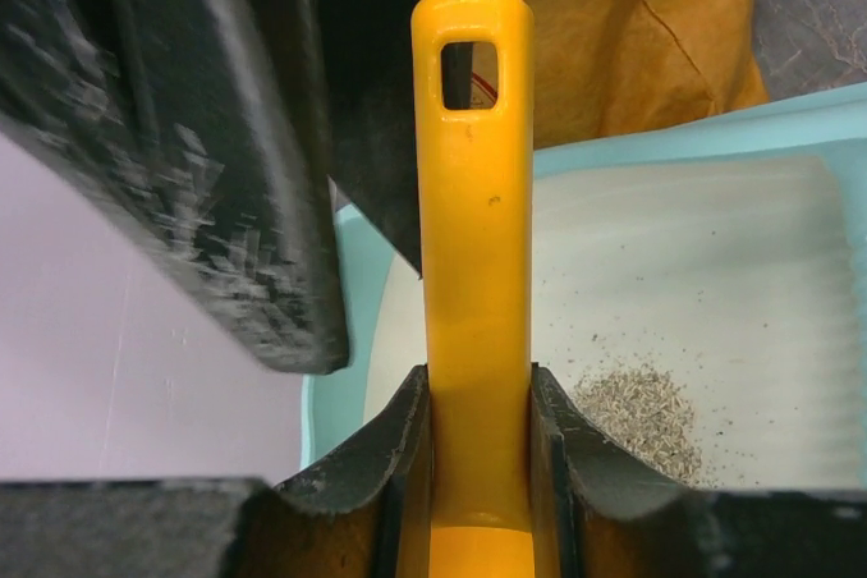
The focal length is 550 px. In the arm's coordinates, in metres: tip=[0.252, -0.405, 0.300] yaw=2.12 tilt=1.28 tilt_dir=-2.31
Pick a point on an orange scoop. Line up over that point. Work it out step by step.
Orange scoop: pixel (476, 256)
Going straight down, the gripper lands at: (795, 427)
Offset right in the image ≈ 0.032 m (measured in the arm's xy plane; from this camera angle, the point appears left of the landing spot)
Offset up in the image ≈ 0.017 m
Image right, in the arm's axes = (cos(yaw), sin(yaw)) = (cos(2.12), sin(2.12)) = (-0.522, 0.853)
Image up, in the arm's axes = (-sin(yaw), cos(yaw)) = (-0.853, -0.522)
Move = offset right * image right + offset up * image up = 0.032 * (-0.522, 0.853) + 0.017 * (-0.853, -0.522) = (-0.031, 0.018) m
Goal = tip + move = (0.252, -0.405) + (-0.031, 0.018) = (0.221, -0.387) m
Length of the move = sqrt((-0.031)^2 + 0.018^2) = 0.036 m
Already lined up (within 0.02 m)? 0.036 >= 0.02, so no
